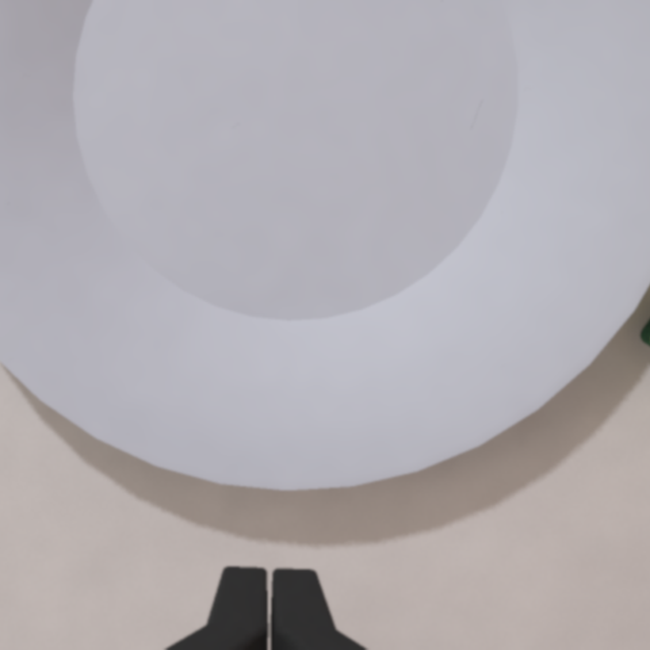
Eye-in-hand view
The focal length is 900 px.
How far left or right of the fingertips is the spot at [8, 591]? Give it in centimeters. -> Should be 7 cm left.
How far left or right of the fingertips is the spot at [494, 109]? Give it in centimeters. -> Should be 6 cm right.
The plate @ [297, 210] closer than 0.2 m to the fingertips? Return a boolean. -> True
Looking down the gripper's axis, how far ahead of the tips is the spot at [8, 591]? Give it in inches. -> 4 in or so.
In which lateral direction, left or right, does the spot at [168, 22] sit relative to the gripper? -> My answer: left.
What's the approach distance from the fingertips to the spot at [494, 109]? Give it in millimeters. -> Roughly 93 mm ahead of the tips.
